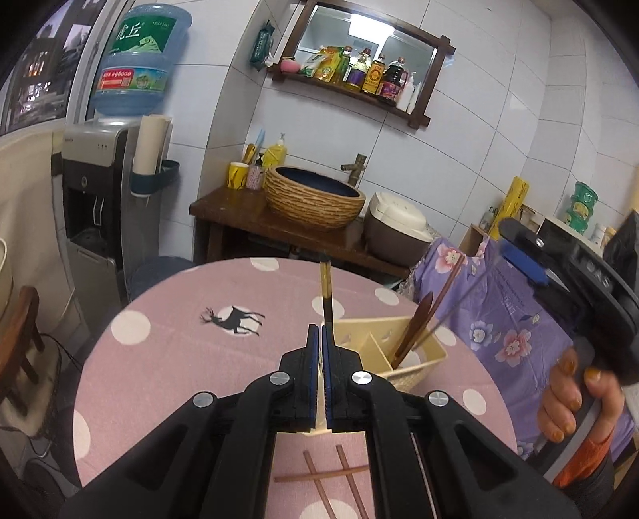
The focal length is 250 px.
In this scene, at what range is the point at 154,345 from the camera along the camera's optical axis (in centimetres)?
28.8

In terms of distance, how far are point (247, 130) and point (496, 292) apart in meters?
1.369

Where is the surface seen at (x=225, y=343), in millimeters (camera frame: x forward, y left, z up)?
(347, 146, -117)

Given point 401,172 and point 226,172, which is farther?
point 401,172

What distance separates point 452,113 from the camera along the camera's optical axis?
916 millimetres

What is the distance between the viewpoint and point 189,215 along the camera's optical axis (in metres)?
0.807

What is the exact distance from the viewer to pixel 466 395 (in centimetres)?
38.9

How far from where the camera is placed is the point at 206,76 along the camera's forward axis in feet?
1.812

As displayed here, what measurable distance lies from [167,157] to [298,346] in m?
0.792

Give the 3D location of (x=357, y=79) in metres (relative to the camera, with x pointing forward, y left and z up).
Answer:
(0.809, -0.157, 0.802)

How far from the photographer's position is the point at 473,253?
1158 mm

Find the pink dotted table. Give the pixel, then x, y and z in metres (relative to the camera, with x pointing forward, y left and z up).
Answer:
[159,359], at (0.275, 0.227, -0.129)

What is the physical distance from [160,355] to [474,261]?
123.0 cm

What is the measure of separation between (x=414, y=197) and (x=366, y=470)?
3.919 ft

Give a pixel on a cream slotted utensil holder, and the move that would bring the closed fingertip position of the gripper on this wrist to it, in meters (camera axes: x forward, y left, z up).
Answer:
[415,369], offset (0.085, -0.094, -0.065)

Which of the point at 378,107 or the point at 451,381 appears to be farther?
the point at 378,107

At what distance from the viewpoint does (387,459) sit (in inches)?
1.76

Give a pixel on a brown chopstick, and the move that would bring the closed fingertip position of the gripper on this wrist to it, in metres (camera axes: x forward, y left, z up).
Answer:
(443,291), offset (0.149, -0.154, 0.005)

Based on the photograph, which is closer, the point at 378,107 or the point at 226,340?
the point at 226,340

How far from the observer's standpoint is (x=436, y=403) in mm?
64

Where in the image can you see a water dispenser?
[100,191]
